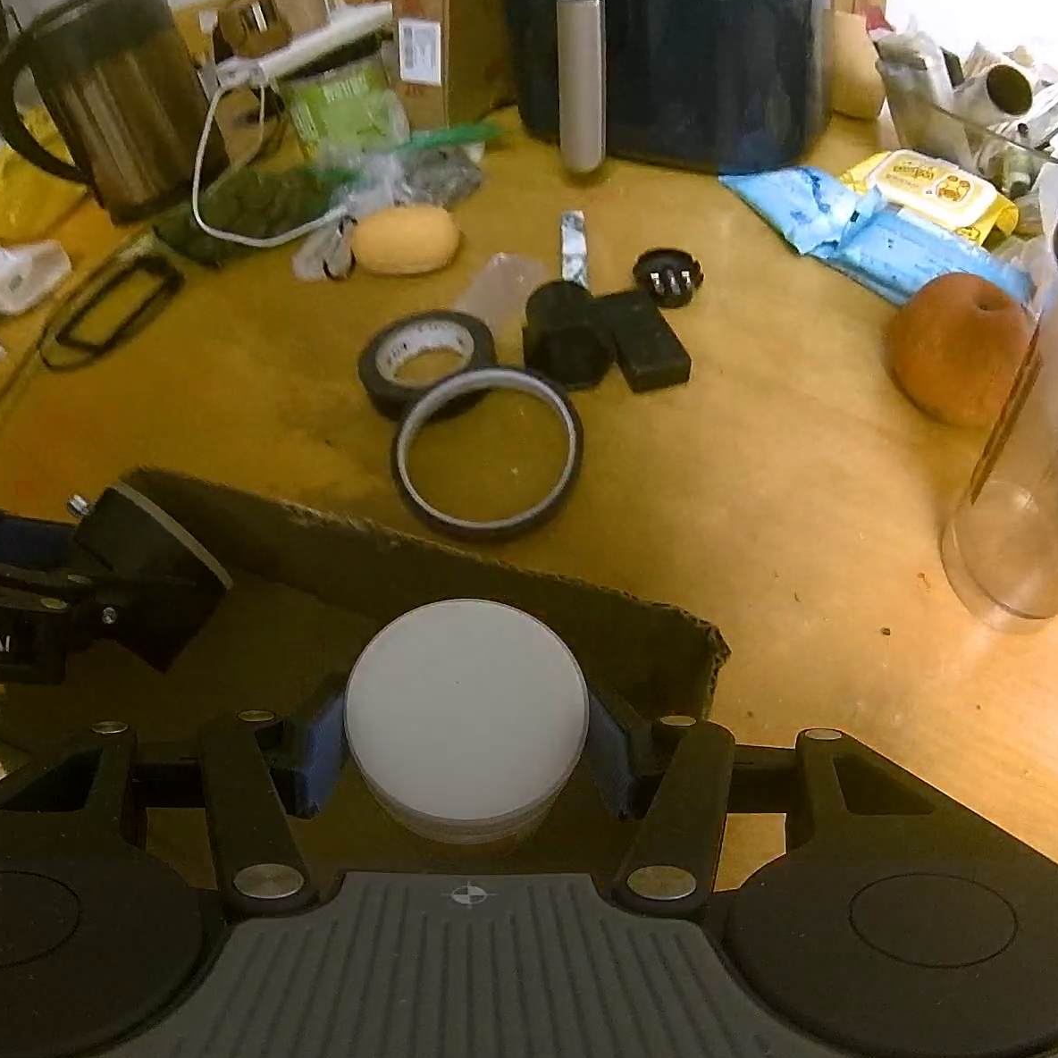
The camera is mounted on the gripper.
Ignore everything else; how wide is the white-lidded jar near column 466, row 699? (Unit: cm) 4.4 centimeters
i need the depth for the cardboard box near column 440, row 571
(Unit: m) 0.211 meters
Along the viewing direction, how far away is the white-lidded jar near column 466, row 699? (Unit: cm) 11.9 centimeters
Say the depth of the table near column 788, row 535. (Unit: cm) 26.4 centimeters
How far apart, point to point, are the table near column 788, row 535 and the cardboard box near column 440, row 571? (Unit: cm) 15.5 centimeters
